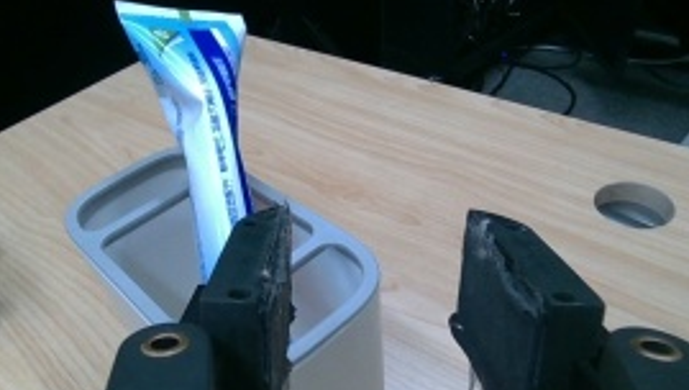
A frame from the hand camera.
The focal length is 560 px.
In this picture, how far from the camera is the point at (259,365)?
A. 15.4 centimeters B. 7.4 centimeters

B.

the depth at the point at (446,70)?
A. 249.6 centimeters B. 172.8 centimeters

B.

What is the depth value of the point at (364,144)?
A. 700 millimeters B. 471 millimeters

B.

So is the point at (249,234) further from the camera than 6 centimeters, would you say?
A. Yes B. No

A.

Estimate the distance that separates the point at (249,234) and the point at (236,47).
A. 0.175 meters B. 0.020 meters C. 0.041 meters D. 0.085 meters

A.

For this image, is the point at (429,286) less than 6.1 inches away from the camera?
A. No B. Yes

A.

